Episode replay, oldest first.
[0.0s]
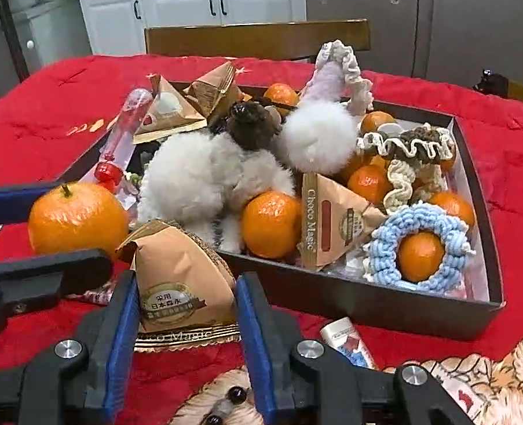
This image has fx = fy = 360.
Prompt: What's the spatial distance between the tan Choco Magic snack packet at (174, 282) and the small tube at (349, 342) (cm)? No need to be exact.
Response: about 11 centimeters

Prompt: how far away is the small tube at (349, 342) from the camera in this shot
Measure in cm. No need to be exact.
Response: about 18 centimeters

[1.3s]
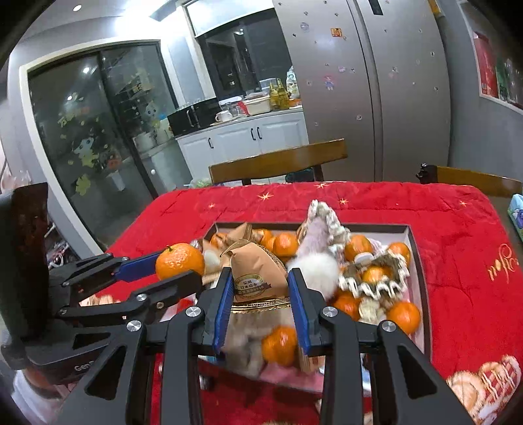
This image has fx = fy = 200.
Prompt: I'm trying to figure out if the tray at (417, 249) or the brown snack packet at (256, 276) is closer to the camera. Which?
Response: the brown snack packet

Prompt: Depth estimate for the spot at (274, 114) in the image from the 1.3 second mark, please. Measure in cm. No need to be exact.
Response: about 142 centimeters

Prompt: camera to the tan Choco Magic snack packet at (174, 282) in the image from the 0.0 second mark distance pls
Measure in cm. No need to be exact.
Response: about 12 centimeters

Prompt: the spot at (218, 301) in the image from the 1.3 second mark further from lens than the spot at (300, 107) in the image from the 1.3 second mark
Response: no

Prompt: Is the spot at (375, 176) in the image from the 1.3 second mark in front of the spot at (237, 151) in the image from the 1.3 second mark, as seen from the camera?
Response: yes

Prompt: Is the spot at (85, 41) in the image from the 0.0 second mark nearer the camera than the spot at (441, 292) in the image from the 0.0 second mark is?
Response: no

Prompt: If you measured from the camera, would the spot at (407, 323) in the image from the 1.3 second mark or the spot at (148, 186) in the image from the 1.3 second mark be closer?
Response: the spot at (407, 323) in the image from the 1.3 second mark

